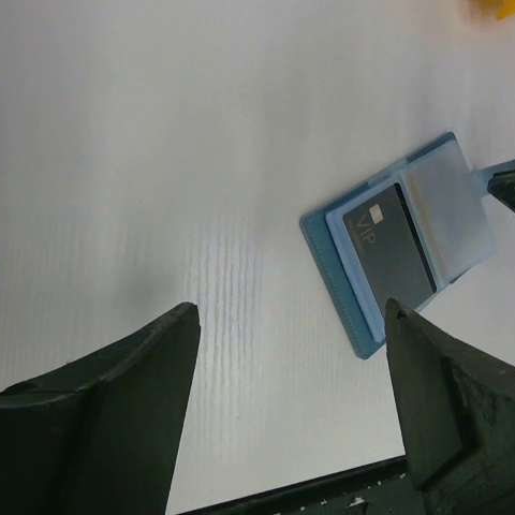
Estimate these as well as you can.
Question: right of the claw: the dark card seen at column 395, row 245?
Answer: yes

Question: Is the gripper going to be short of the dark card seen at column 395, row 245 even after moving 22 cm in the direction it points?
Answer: no

